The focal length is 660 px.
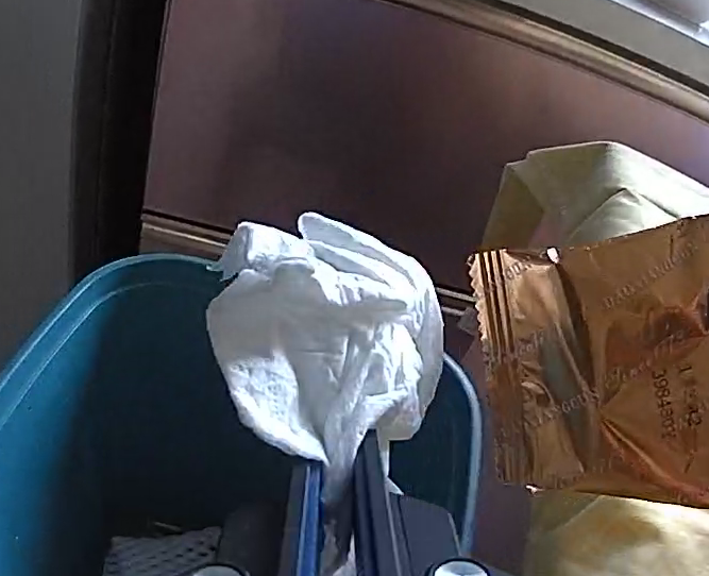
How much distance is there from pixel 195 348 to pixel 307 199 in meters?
0.38

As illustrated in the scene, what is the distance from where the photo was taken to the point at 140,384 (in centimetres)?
32.1

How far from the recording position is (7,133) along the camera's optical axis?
53.4cm

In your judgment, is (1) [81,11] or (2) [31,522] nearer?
(2) [31,522]

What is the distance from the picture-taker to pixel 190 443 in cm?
34.7

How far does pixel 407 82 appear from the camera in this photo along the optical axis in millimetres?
594

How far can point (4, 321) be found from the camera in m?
0.68

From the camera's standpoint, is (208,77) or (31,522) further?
(208,77)

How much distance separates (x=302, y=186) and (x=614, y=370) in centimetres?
54.4

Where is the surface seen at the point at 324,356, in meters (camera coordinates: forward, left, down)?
(0.123, 0.006, 0.013)

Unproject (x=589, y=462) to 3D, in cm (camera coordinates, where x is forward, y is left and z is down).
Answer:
(15.4, -6.0, 4.4)

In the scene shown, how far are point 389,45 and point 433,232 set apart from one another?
0.21 metres

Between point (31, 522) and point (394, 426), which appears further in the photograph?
point (31, 522)

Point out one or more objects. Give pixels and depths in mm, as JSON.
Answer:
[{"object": "crumpled white tissue", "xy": [325, 344], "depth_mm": 123}, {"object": "open teal trash bin", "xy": [6, 451], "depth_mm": 227}, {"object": "wrapper", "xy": [676, 366], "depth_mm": 149}]

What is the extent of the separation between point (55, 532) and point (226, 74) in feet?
1.48

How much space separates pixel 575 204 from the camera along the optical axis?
0.43 meters

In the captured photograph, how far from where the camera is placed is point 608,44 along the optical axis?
22.20 inches

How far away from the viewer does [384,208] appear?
682mm
